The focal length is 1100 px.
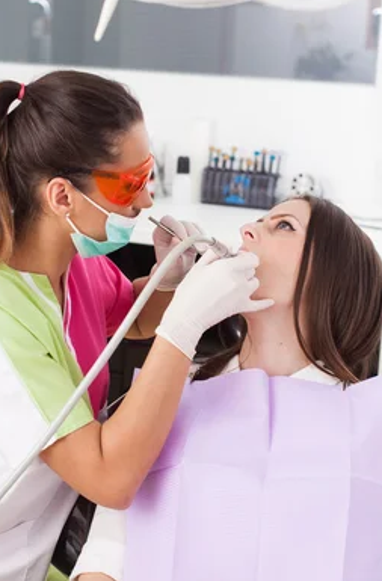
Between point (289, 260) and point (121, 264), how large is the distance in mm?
1311

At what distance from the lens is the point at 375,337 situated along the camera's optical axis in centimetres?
146

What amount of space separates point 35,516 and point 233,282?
1.27 feet

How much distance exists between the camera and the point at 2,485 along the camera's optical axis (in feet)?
4.11

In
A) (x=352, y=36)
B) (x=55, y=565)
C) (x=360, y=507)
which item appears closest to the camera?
(x=360, y=507)

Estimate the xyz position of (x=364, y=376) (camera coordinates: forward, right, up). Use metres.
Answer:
(1.47, 0.23, -0.12)

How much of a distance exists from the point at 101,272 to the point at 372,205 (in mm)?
1487

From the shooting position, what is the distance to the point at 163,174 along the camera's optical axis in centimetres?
315

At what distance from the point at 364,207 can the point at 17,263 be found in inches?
69.3

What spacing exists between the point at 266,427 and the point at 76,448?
0.80ft

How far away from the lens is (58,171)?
1348mm

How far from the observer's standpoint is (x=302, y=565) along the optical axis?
4.03 ft

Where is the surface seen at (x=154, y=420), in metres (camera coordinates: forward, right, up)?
(1.23, -0.04, -0.15)

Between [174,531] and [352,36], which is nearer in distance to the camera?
[174,531]

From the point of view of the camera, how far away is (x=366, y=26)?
2.99 meters

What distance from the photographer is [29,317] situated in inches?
50.7

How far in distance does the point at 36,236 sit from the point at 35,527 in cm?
37

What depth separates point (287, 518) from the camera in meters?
1.25

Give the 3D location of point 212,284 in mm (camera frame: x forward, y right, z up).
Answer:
(1301, 25, 7)

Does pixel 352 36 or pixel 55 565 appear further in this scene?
pixel 352 36

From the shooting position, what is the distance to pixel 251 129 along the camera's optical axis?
3103mm

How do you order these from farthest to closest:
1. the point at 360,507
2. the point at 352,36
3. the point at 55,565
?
the point at 352,36, the point at 55,565, the point at 360,507
